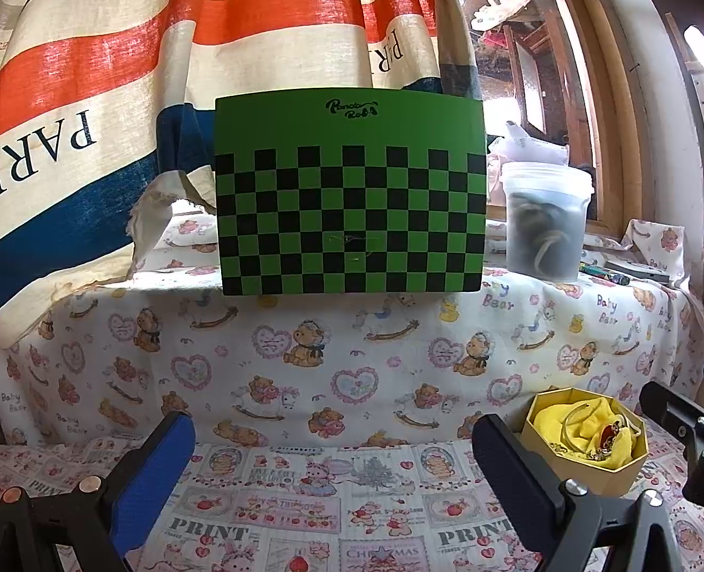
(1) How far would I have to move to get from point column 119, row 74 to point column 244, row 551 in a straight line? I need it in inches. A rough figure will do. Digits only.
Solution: 15
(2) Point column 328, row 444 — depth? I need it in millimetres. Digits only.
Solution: 250
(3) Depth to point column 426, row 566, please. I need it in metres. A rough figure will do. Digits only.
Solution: 0.13
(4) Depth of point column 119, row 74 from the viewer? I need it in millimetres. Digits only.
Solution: 186
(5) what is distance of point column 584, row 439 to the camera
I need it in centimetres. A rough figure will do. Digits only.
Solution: 22
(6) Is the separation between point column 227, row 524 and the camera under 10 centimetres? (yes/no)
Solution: no
